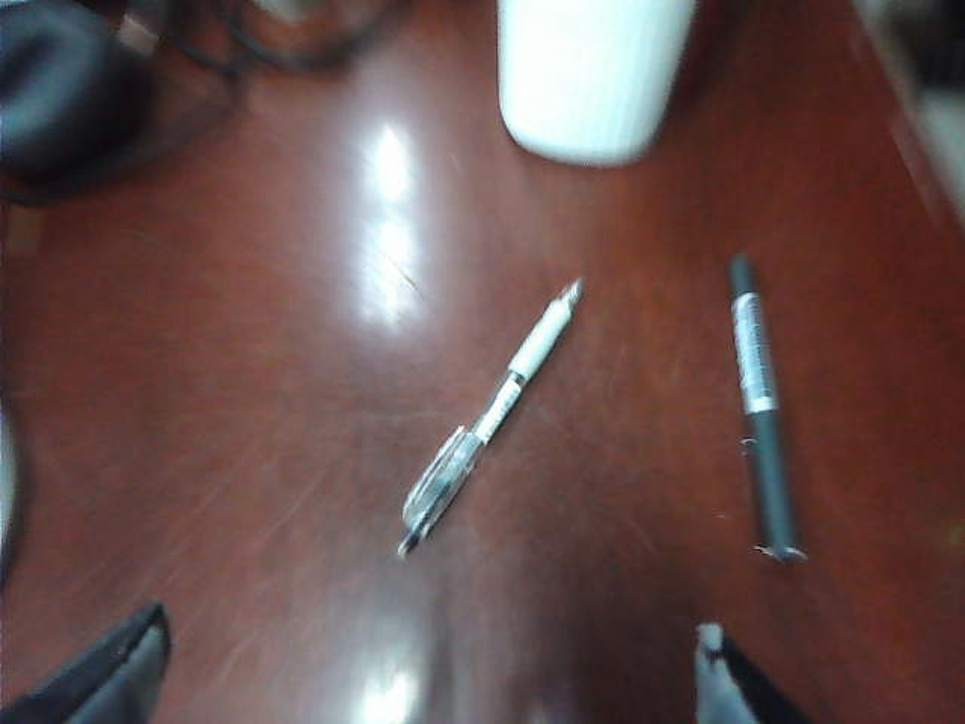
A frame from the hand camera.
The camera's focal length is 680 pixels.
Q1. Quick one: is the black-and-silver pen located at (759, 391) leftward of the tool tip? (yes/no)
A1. no

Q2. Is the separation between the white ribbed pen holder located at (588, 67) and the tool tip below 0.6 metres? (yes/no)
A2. yes

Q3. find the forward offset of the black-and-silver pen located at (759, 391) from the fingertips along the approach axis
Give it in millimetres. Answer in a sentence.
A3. Along the tool axis, the black-and-silver pen located at (759, 391) sits beyond the tool tip by 188 millimetres.

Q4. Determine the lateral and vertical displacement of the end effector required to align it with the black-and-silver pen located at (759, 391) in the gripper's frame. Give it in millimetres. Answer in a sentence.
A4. The in-plane displacement from the gripper axis to the black-and-silver pen located at (759, 391) amounts to 120 millimetres right and 74 millimetres down.

